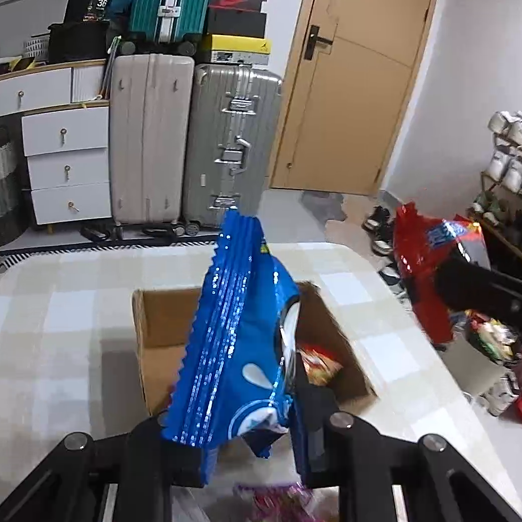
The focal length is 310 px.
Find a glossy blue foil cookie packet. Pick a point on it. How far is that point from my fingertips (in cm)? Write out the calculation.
Where the fingertips would meet: at (255, 361), depth ≈ 13.1 cm
Glossy blue foil cookie packet: at (237, 348), depth ≈ 8.2 cm
Ahead = object depth − fingertip depth = 8.2 − 13.1 = -4.9 cm
Right of the fingertips ≈ -0.5 cm
Down from the fingertips ≈ -1.7 cm
Straight-line distance = √(ahead² + right² + down²) = √((-4.9)² + (-0.5)² + (-1.7)²) = 5.2 cm
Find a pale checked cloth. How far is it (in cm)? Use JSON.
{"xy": [64, 318], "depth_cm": 39.1}
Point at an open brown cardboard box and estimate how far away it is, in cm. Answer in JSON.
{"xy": [160, 318], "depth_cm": 35.1}
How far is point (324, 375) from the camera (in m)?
0.32
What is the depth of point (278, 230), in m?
1.61
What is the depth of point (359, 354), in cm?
46.0
